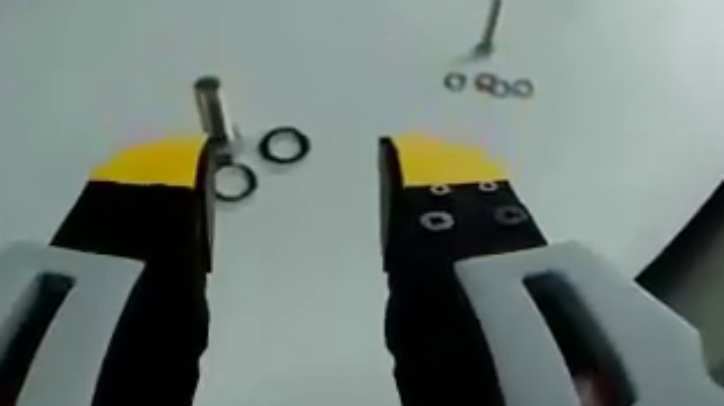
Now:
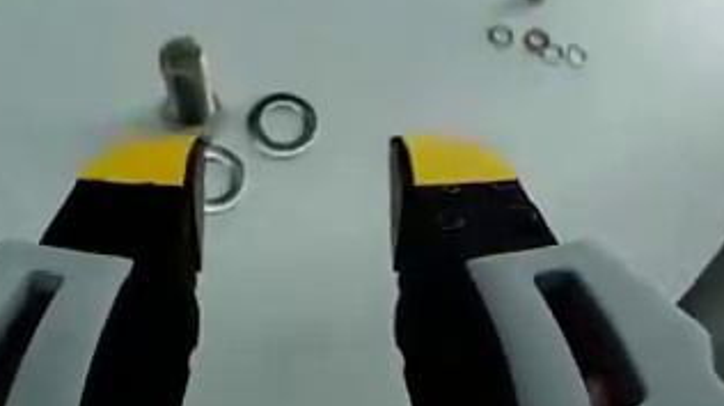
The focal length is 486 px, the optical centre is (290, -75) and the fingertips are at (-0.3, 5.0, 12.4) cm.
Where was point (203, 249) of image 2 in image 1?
[213, 250]
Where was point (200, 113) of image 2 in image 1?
[222, 135]
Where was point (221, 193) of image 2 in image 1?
[235, 193]
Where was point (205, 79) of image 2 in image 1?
[223, 110]
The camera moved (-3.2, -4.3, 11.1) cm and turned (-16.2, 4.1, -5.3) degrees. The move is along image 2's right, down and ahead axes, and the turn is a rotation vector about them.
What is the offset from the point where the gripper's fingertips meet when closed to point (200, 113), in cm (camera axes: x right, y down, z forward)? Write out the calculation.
Same point in image 1: (222, 135)
Lens distortion: large, but it has little effect on this depth
With the camera's turn undone = (222, 135) rotated by (16.2, -4.1, 5.3) degrees = (180, -20)
Parallax in y = -20 - 113 = -133 px
Pixels from centre = -20 - (-75) = 55 px
Depth = (focal length · move down - pixels from centre · move ahead) / parallax = (486 · (-4.3) - 55 · 11.1) / (-133) = (-2089.8 - 610.5) / (-133) = -2700.3 / (-133) = 20.3 cm
Right of the camera ≈ -4.0 cm
Down from the camera ≈ 8.4 cm
Offset = (right, down, depth) - fingertips = (-4.0, 8.4, 20.3) - (-0.3, 5.0, 12.4) = (-3.7, 3.4, 7.9) cm
Between the fingers? no
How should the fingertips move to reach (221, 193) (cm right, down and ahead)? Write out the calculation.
Same point in image 1: (235, 193)
Lens distortion: large, but it has little effect on this depth
With the camera's turn undone = (235, 193) rotated by (16.2, -4.1, 5.3) degrees = (190, 29)
Parallax in y = 29 - 193 = -164 px
Pixels from centre = 29 - (-75) = 104 px
Depth = (focal length · move down - pixels from centre · move ahead) / parallax = (486 · (-4.3) - 104 · 11.1) / (-164) = (-2089.8 - 1154.4) / (-164) = -3244.2 / (-164) = 19.8 cm
Right of the camera ≈ -3.2 cm
Down from the camera ≈ 12.3 cm
Offset = (right, down, depth) - fingertips = (-3.2, 12.3, 19.8) - (-0.3, 5.0, 12.4) = (-2.9, 7.3, 7.4) cm
Between the fingers? no
